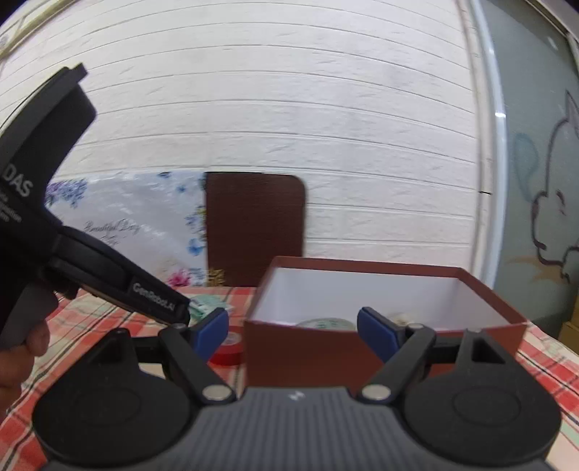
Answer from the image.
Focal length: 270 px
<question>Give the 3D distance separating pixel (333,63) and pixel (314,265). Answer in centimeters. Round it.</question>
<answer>46 centimeters</answer>
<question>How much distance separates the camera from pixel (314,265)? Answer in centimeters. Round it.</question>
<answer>37 centimeters</answer>
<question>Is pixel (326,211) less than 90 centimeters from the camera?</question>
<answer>yes</answer>
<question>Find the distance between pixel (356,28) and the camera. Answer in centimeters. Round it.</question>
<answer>49 centimeters</answer>
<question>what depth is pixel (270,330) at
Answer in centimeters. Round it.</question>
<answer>20 centimeters</answer>
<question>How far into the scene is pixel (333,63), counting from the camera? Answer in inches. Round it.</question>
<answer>20 inches</answer>
